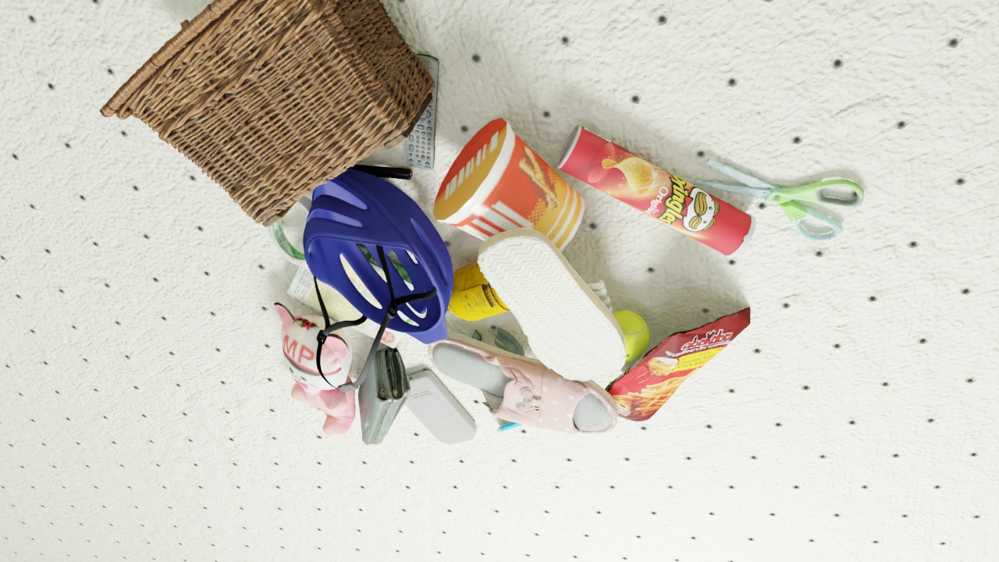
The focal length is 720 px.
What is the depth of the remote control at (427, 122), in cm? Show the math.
Opposite edges: (425, 54), (419, 168)
Real span across the line of sight ≈ 12.4 cm
Span in the image = √((425 − 419)² + (168 − 54)²) = 114 px
Distance from the camera = focal length × real span ÷ span in the image = 720 × 12.4 ÷ 114 = 78.3 cm
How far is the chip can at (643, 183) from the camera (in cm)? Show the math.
Opposite edges: (565, 145), (745, 238)
Real span across the line of sight ≈ 21.5 cm
Span in the image = √((745 − 565)² + (238 − 145)²) = 203 px
Distance from the camera = focal length × real span ÷ span in the image = 720 × 21.5 ÷ 203 = 76.3 cm
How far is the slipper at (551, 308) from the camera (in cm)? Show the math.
Opposite edges: (492, 237), (613, 380)
Real span across the line of sight ≈ 20.9 cm
Span in the image = √((613 − 492)² + (380 − 237)²) = 187 px
Distance from the camera = focal length × real span ÷ span in the image = 720 × 20.9 ÷ 187 = 80.5 cm
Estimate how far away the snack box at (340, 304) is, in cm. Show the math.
Opposite edges: (295, 272), (407, 334)
Real span across the line of sight ≈ 17.2 cm
Span in the image = √((407 − 295)² + (334 − 272)²) = 128 px
Distance from the camera = focal length × real span ÷ span in the image = 720 × 17.2 ÷ 128 = 96.8 cm
